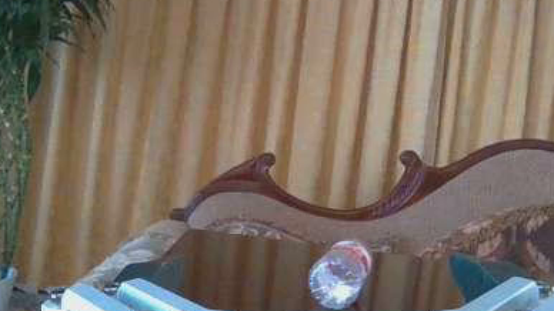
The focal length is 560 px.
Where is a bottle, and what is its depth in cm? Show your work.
Pixel: (339, 273)
Edge pixels: (323, 256), (359, 293)
Apparent size = sqrt((359 - 323)^2 + (293 - 256)^2) = 52 px
True size ≈ 6.1 cm
Depth = focal length * true size / apparent size = 560 * 6.1 / 52 = 65.7 cm
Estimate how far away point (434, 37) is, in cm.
269.0
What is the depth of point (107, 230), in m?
2.738
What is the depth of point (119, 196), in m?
2.754
